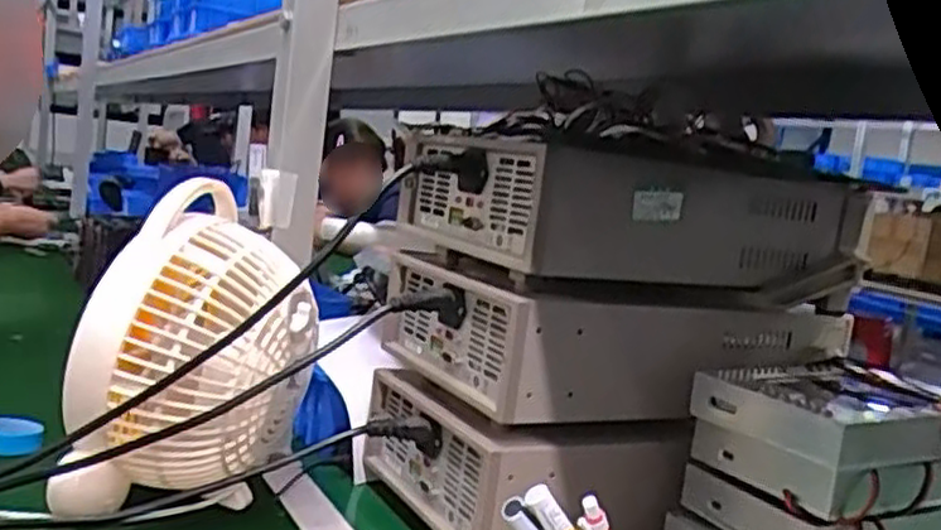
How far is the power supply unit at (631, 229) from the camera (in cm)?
73.8
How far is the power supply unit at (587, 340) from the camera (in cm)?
75.7
